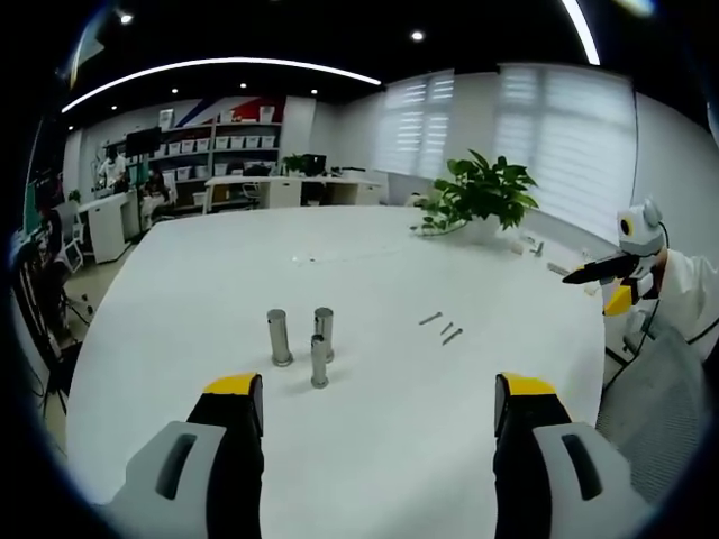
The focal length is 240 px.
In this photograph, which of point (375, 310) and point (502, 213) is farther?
point (502, 213)

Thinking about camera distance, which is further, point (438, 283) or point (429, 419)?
point (438, 283)

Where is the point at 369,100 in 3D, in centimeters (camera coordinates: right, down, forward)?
(-9.0, -341.9, 376.5)

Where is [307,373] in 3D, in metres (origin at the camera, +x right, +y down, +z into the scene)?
(-0.072, 0.108, 0.233)

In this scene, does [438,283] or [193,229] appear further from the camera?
[193,229]

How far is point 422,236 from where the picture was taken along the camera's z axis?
818mm

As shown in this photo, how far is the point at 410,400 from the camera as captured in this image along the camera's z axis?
0.22m

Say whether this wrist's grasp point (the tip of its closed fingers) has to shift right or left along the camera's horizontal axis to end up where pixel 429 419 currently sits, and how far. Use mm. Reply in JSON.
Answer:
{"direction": "right", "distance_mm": 52}

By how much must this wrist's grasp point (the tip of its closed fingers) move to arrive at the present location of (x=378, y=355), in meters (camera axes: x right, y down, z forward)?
(0.002, 0.041, 0.161)

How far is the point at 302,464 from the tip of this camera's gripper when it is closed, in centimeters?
11.6

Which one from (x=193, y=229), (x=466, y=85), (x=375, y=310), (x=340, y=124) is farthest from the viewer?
(x=340, y=124)

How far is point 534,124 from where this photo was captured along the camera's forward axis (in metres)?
1.65

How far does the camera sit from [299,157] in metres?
2.92

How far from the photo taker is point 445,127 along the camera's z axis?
259.5 centimetres

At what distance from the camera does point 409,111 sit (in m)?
3.03

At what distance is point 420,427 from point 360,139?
481.9cm

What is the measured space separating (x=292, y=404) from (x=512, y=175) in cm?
92.9

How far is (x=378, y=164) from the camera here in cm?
382.2

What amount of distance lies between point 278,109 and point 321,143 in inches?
52.26

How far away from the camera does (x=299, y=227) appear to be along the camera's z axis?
71.9 cm

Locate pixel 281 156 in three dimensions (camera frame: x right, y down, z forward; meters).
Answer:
(-1.942, -2.471, 4.290)

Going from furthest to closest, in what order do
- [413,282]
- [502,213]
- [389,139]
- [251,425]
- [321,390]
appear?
[389,139], [502,213], [413,282], [321,390], [251,425]

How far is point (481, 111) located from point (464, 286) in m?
2.75

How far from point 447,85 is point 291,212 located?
3062 millimetres

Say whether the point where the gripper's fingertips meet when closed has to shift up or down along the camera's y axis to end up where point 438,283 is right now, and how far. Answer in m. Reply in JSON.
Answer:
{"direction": "up", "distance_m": 0.038}

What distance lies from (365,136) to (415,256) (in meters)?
4.23

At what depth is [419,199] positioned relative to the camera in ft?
5.24
